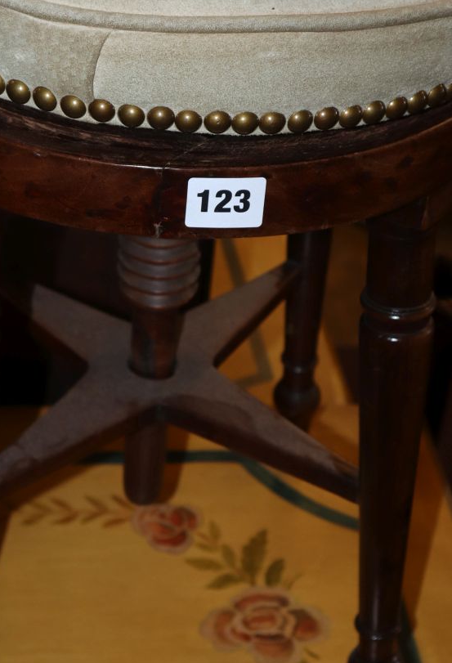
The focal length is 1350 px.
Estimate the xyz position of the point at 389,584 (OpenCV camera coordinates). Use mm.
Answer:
(91, 140, 754)

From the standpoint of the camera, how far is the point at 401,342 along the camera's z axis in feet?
2.22

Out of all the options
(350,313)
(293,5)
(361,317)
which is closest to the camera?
(293,5)

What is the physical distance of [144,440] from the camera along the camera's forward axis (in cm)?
94

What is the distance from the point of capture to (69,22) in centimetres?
51

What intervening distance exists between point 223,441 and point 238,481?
0.22 meters

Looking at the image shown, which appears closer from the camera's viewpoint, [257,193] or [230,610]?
[257,193]

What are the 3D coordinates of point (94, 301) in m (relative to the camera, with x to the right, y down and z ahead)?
(-0.10, -0.02, 1.04)

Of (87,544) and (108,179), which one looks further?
(87,544)

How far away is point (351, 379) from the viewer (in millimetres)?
1570

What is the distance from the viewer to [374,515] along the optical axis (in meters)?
0.73

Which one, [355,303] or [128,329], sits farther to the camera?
[355,303]

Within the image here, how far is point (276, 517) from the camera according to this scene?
3.28 feet

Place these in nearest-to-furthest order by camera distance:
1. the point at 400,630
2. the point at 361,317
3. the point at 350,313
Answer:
the point at 361,317 → the point at 400,630 → the point at 350,313

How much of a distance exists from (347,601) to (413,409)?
281 mm

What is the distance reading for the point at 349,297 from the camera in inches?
69.9

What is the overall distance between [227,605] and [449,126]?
0.44m

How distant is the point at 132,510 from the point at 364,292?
14.9 inches

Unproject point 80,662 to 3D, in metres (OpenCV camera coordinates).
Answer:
(-0.09, 0.21, 0.87)

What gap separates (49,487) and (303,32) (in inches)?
22.2

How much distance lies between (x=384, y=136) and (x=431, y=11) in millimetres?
62

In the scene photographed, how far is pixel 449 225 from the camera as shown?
1.95m

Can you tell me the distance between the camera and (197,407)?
2.75 feet
